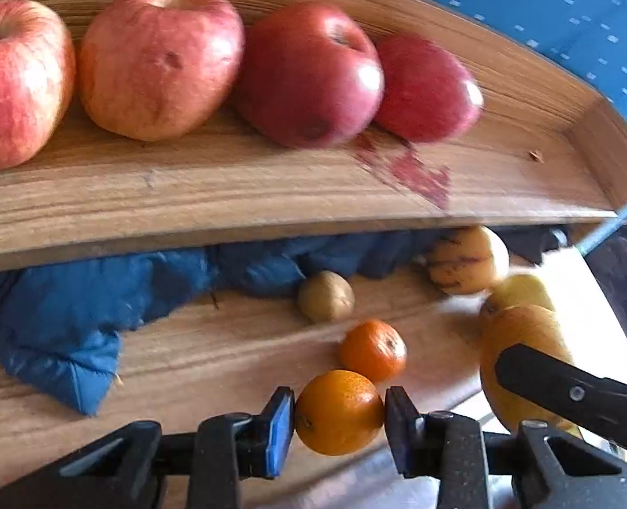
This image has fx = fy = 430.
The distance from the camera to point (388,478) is 7.3 inches.
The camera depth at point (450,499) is 2.5 inches.
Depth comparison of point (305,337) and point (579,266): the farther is point (579,266).
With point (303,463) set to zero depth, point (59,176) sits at -1.7 inches.
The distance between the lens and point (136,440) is 3.2 inches.
